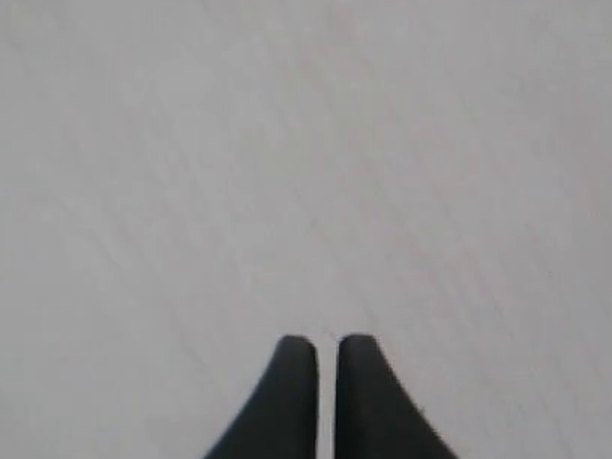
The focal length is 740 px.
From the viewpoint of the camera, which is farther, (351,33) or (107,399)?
(107,399)

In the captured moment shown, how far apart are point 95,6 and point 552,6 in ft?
0.318

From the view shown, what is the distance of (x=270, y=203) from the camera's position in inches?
6.41

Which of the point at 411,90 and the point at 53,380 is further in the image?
the point at 53,380

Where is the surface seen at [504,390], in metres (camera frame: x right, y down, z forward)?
(0.044, 0.035, 0.163)

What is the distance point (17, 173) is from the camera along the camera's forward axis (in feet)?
0.557

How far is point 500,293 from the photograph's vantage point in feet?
0.522

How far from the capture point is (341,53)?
0.155m

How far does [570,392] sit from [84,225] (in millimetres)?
114

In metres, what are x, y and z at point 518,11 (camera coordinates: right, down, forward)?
(0.044, -0.045, 0.149)

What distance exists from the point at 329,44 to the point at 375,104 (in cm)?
1.6

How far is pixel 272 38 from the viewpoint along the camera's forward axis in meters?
0.156

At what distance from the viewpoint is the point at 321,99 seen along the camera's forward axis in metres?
0.157

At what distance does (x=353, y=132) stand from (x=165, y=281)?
54 millimetres

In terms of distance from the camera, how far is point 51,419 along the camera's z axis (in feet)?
0.588

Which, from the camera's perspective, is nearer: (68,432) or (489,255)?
(489,255)

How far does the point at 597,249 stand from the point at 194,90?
0.093 meters

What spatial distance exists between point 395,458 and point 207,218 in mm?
93

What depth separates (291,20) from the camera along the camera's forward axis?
0.155 meters

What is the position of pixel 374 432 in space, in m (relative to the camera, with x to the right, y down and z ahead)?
(0.008, 0.024, 0.087)

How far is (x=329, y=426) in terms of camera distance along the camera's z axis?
4.18 inches
